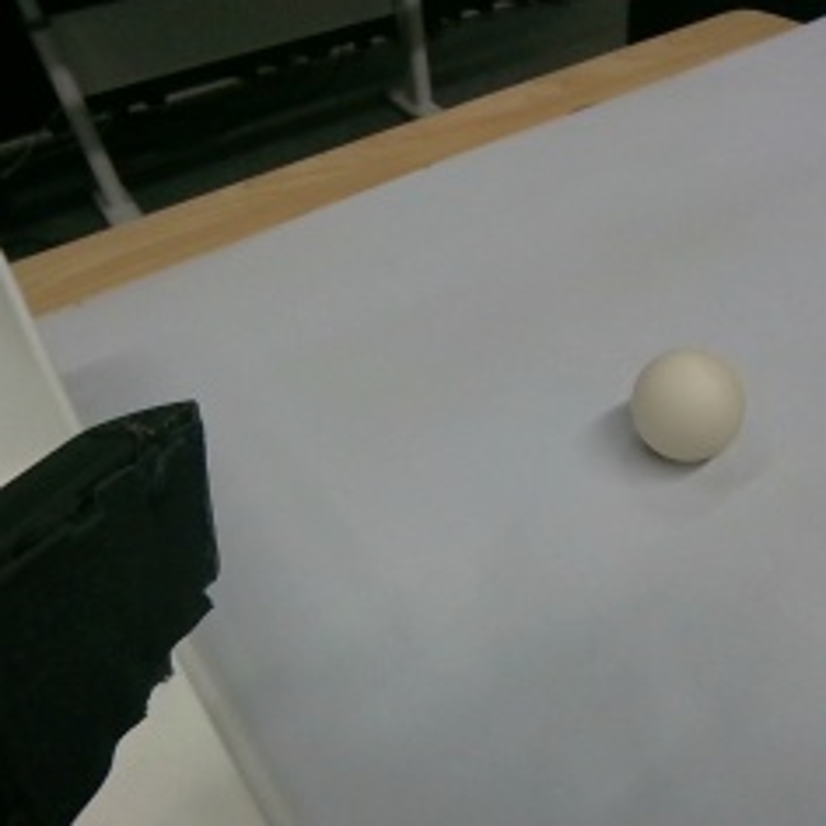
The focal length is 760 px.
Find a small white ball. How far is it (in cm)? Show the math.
Position in the image: (687, 404)
Opposite edges: (631, 406), (743, 406)
Size in the image = 743 - 631 = 112 px
True size ≈ 3.8 cm
Depth = focal length * true size / size in the image = 760 * 3.8 / 112 = 25.8 cm
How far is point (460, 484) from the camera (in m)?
0.28
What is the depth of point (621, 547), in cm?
25.4
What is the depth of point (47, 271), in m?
0.42
